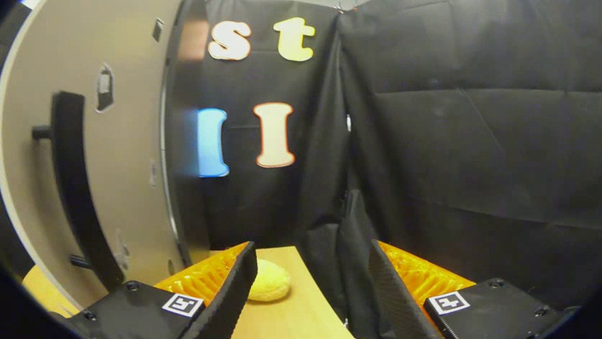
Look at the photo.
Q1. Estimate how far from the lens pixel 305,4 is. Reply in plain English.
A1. Close to 90.0 centimetres.

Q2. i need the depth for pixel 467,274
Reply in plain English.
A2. 46.2 centimetres, roughly.

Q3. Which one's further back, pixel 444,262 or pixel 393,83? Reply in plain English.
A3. Pixel 393,83 is the farther one.

